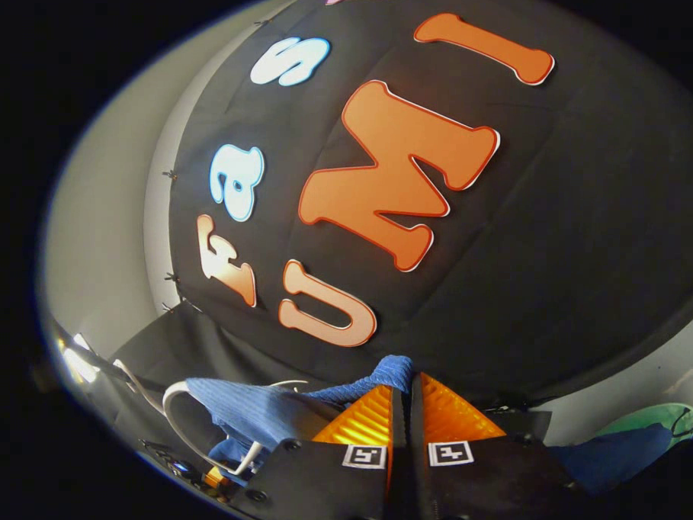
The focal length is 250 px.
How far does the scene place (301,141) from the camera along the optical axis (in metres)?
0.51

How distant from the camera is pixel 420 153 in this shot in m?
0.42

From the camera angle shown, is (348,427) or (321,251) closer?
(348,427)

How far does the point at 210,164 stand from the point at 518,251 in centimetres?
90.7

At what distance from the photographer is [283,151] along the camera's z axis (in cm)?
53.4

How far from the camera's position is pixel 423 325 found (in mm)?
596

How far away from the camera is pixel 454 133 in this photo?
0.37 metres

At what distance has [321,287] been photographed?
627 mm

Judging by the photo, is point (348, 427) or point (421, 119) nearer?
point (348, 427)

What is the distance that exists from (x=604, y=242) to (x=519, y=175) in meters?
0.27

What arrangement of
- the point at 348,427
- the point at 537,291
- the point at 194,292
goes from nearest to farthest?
the point at 348,427 → the point at 537,291 → the point at 194,292

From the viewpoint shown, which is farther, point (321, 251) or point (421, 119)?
point (321, 251)

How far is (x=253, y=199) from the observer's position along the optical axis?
62.6 cm

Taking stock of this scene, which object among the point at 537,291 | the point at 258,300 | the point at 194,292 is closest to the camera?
the point at 537,291

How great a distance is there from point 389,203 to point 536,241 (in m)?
0.32

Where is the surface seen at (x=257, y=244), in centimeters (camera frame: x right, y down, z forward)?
(-25.6, -5.1, 66.9)

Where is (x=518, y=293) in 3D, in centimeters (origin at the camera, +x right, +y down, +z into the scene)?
(39.4, 8.8, 46.0)

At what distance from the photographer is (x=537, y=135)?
0.972ft

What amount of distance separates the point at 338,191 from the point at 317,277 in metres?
0.25

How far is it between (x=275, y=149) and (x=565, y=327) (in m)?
0.93

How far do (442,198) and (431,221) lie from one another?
0.06 meters

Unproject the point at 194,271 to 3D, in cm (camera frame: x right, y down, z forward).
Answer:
(-62.5, 4.2, 86.1)

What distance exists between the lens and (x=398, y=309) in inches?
23.52
